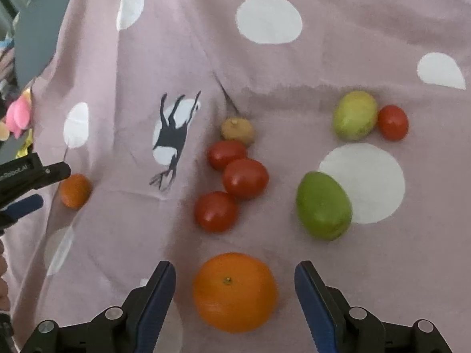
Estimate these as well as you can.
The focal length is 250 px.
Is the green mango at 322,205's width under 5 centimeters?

Yes.

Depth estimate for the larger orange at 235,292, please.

10.9 centimeters.

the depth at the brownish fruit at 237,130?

19.4 centimeters.

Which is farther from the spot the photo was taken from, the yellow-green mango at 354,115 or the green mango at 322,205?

The yellow-green mango.

